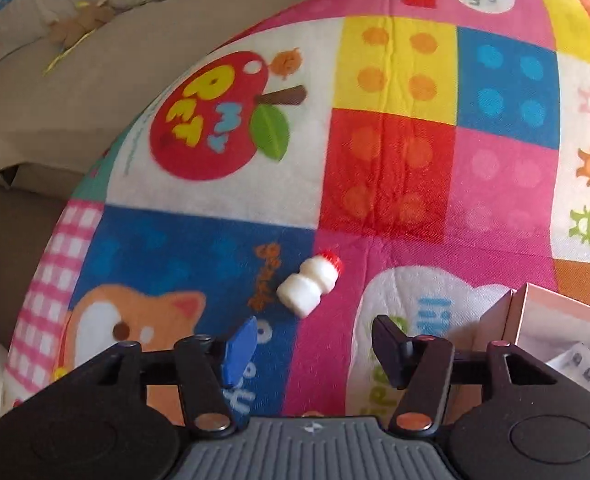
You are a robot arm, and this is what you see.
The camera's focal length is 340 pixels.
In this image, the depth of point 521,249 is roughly 0.232 metres.
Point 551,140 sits 0.221 metres from the camera.
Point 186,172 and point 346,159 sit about 0.132 metres from each other.
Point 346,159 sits 0.253 metres from the camera.
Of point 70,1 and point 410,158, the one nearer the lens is point 410,158.
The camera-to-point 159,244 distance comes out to 0.267 metres.
